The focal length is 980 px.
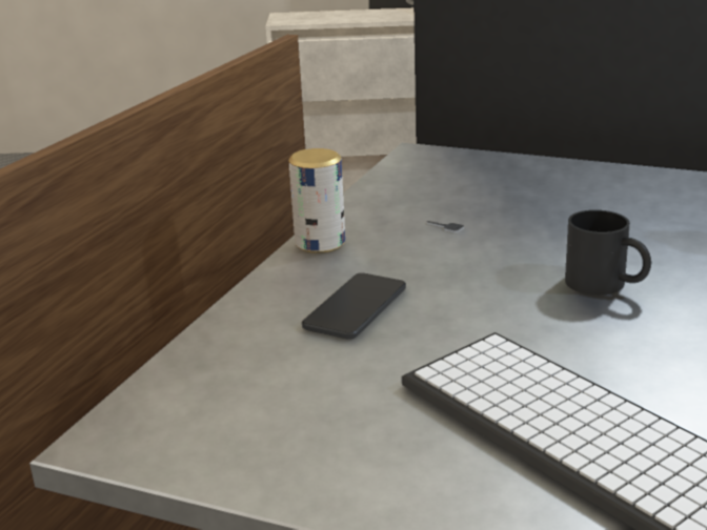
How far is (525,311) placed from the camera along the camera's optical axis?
1.096 m

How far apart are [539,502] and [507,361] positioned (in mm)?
197

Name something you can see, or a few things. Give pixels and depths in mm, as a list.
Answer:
- mug [601, 252]: 1101 mm
- can [317, 200]: 1229 mm
- keyboard [613, 446]: 836 mm

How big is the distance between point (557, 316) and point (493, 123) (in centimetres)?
67.4

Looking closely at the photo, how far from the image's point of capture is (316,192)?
1224 mm

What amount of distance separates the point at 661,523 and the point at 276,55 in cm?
107.6

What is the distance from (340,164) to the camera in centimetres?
123.4

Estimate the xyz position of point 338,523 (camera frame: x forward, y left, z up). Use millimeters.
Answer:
(789, 12, -208)

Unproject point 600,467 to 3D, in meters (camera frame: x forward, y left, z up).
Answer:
(0.809, -0.206, -0.169)

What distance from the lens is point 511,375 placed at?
944mm

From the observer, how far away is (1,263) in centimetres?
108.8

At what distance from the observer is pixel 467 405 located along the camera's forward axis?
2.978ft

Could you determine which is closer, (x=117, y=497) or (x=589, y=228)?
(x=117, y=497)

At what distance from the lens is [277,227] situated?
1.690 meters

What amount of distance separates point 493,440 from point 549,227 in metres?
0.500

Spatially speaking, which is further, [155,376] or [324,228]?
[324,228]

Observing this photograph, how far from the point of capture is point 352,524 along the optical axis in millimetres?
787

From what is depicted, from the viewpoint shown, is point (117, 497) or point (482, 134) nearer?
point (117, 497)
